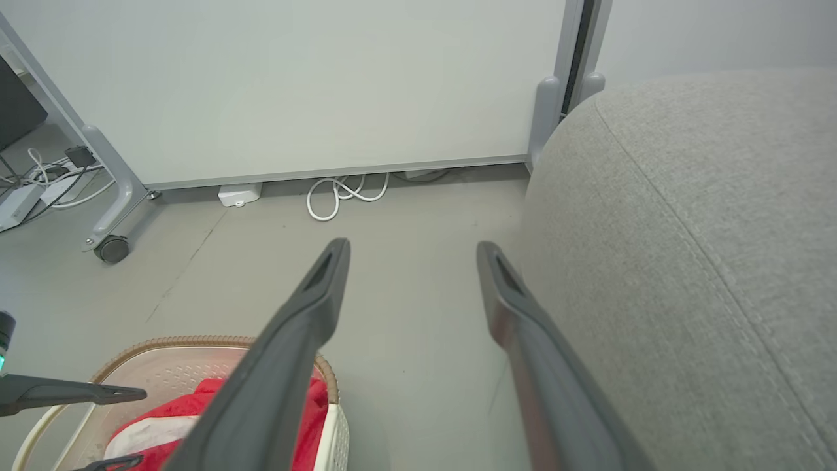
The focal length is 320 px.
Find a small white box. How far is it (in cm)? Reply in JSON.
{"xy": [237, 195], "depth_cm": 79.6}
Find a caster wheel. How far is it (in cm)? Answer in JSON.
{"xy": [112, 250], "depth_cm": 69.2}
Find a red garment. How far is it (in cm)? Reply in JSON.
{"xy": [187, 406], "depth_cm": 37.7}
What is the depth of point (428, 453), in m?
0.396
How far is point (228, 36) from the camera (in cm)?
54.3
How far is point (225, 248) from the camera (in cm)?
70.1
